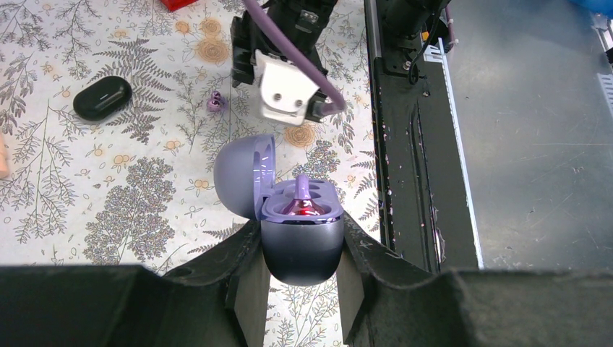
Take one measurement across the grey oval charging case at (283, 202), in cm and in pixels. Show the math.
Actual size ≈ 5.4 cm
Edges: (238, 138), (333, 273)
Apparent size = √((333 - 238)² + (273 - 138)²) = 165 px
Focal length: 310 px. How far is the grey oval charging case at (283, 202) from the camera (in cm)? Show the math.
Depth = focal length × actual size / apparent size = 310 × 5.4 / 165 = 10.1 cm
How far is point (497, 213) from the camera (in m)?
0.446
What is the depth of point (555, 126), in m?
0.527
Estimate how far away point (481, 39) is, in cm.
55.9
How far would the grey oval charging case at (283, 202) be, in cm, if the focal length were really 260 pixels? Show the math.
Depth = focal length × actual size / apparent size = 260 × 5.4 / 165 = 8.5 cm
